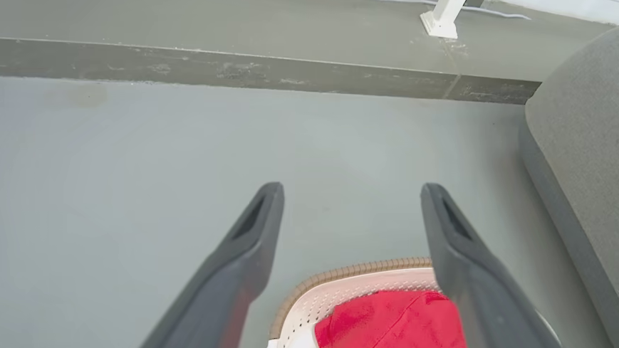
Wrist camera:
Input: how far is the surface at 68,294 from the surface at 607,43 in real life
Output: 796mm
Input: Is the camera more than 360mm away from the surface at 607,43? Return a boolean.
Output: true
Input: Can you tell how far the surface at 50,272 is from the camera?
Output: 442mm
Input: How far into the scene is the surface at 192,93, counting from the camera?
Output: 631mm
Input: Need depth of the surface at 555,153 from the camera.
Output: 524mm
